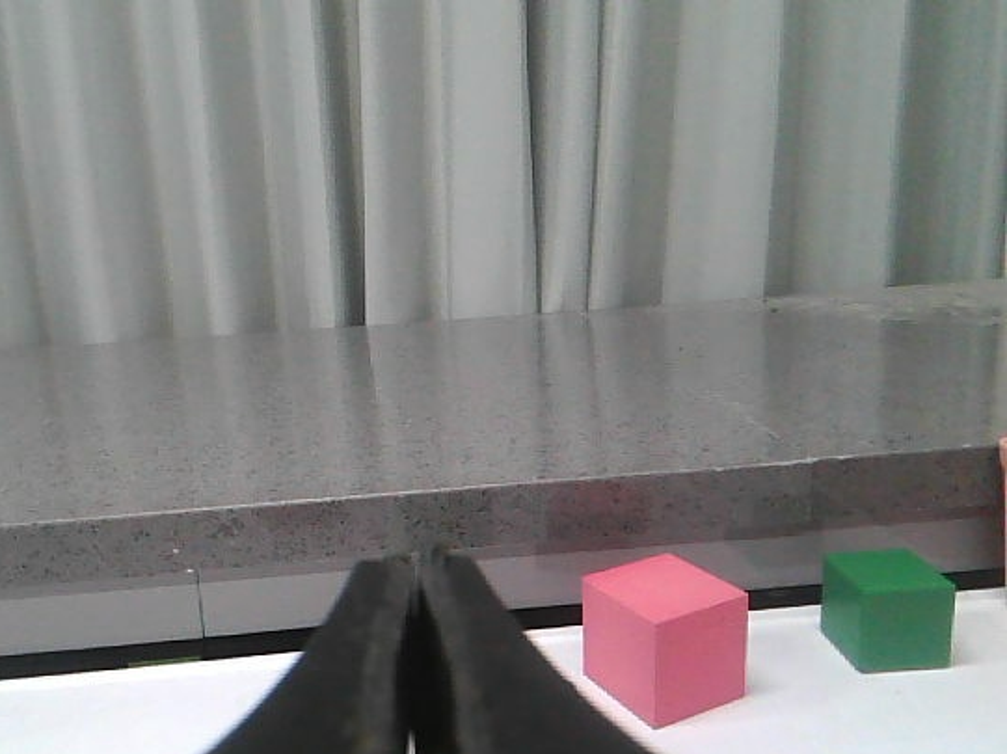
[request] Would you mind estimating how wide the pink cube is? A rough figure will do.
[reply] 3 inches or so.
[request] What's the distance from my viewpoint to the pink cube? A rough figure will do.
[reply] The pink cube sits about 18 inches away.
